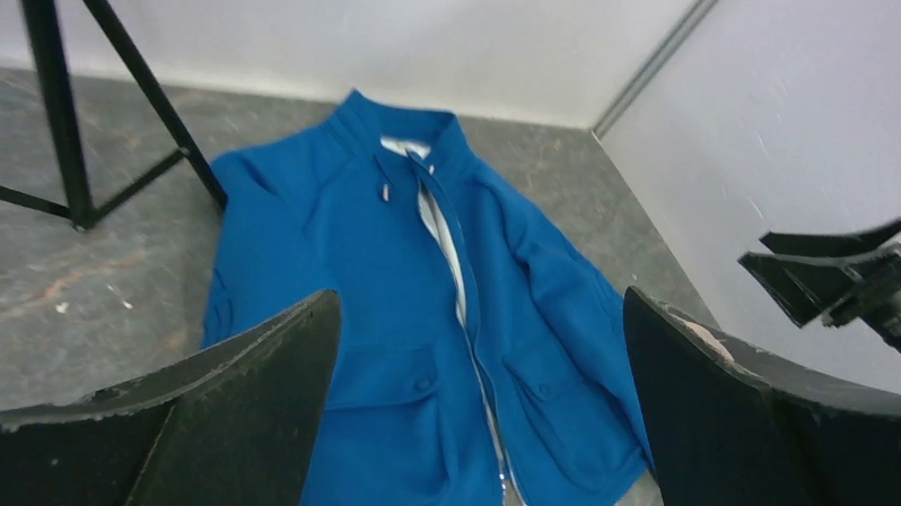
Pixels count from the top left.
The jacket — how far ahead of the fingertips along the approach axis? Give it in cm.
13.4

